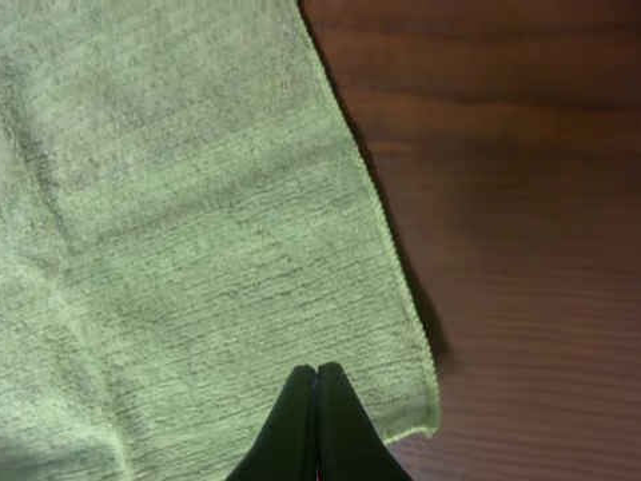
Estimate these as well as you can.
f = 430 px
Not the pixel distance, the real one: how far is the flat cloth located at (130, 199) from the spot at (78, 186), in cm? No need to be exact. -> 3
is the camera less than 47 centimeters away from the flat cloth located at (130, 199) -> yep
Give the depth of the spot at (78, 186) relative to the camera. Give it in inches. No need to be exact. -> 8
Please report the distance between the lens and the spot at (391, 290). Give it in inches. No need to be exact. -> 7
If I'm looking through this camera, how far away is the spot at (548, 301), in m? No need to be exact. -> 0.18
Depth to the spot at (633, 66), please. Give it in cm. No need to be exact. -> 17
